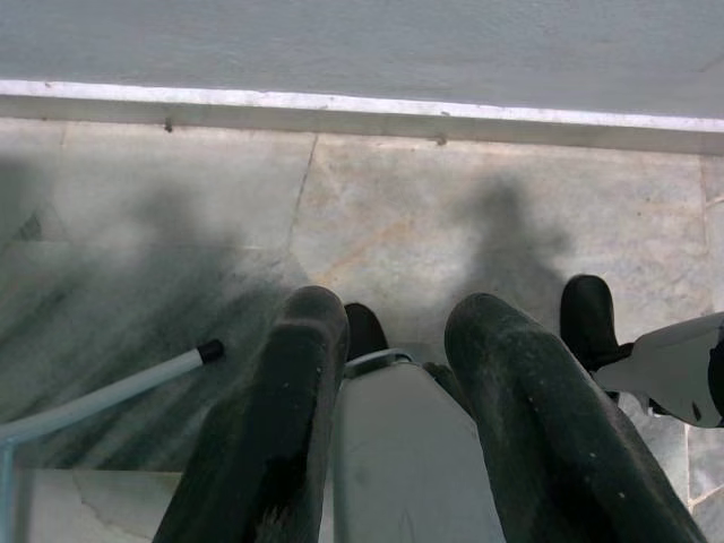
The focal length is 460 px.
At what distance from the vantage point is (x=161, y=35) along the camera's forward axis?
0.43 metres

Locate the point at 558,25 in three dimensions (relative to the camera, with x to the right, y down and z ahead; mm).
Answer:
(164, -208, 386)

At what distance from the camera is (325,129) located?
2.056ft

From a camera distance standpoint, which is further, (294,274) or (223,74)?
(294,274)

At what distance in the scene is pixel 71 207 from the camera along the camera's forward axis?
2.110ft

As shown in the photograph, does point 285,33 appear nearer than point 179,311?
Yes

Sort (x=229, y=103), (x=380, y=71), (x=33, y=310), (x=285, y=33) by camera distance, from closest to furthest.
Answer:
1. (x=285, y=33)
2. (x=380, y=71)
3. (x=229, y=103)
4. (x=33, y=310)

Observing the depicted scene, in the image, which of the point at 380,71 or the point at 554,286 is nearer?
the point at 380,71

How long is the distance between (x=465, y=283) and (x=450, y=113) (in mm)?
235

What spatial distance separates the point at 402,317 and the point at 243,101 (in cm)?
35.1

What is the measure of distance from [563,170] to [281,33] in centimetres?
44.7

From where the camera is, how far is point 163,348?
0.64 metres

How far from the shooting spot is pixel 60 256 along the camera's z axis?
2.101ft

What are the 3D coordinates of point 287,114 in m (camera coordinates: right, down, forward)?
(-0.097, -0.198, 0.583)

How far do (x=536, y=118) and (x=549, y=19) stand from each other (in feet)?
0.61

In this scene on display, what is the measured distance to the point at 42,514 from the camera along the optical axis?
0.63 meters

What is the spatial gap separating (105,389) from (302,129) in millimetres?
415

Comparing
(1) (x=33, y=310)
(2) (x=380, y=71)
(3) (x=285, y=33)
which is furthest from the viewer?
(1) (x=33, y=310)

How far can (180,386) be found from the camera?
63.8 centimetres

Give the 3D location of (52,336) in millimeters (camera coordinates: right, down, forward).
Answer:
(-430, 90, 633)

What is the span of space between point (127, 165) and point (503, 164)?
0.53 meters

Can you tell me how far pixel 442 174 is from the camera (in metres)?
0.65

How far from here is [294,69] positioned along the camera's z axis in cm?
49.1
